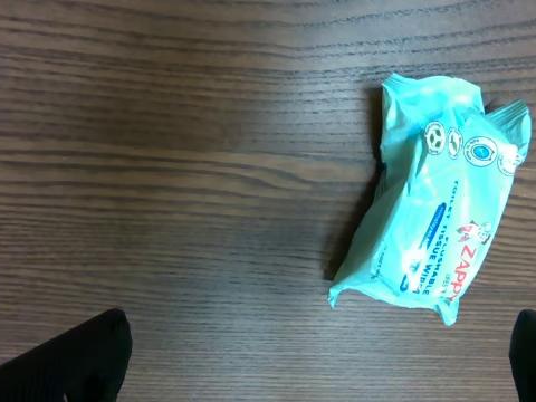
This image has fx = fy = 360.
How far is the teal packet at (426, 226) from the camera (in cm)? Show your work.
True size: about 11.3 cm
Endpoints: (406, 306), (465, 81)
Apparent size = sqrt((465 - 406)^2 + (306 - 81)^2) = 233 px
Distance from the camera = focal length * true size / apparent size = 360 * 11.3 / 233 = 17.5 cm
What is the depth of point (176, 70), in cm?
17.0
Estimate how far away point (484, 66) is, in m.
0.183
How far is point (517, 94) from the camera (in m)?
0.189
